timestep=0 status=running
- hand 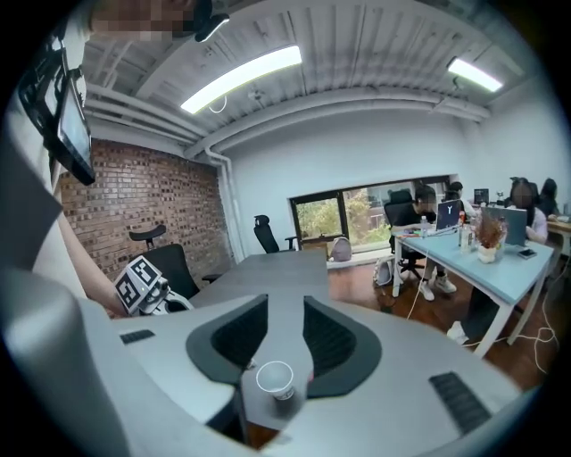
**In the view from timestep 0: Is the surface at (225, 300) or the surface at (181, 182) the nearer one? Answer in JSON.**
{"estimate": "surface at (225, 300)"}

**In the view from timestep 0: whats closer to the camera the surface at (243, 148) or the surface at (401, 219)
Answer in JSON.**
{"estimate": "surface at (401, 219)"}

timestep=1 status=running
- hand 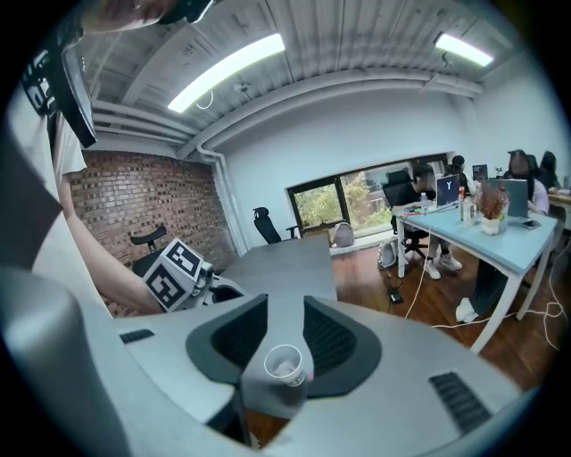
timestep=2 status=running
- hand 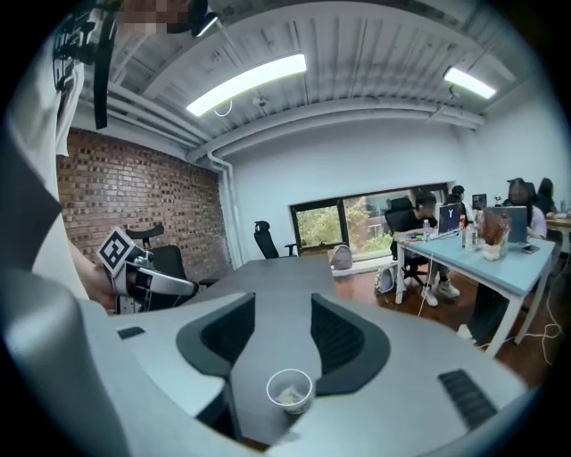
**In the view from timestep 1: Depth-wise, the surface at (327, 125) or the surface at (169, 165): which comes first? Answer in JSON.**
{"estimate": "surface at (169, 165)"}

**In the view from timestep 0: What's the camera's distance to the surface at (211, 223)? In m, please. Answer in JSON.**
{"estimate_m": 2.15}

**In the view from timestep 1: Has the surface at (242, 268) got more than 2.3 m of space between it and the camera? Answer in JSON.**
{"estimate": false}

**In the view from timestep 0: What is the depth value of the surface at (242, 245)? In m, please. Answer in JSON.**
{"estimate_m": 2.27}

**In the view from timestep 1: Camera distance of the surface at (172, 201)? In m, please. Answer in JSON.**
{"estimate_m": 1.49}

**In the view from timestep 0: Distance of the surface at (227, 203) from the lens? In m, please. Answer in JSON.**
{"estimate_m": 2.24}

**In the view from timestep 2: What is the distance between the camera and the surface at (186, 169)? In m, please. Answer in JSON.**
{"estimate_m": 1.71}

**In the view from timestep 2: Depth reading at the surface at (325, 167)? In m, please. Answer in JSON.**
{"estimate_m": 2.03}

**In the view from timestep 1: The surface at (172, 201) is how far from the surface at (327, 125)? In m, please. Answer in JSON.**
{"estimate_m": 2.54}

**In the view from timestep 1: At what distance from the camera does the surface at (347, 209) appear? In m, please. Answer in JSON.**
{"estimate_m": 2.18}

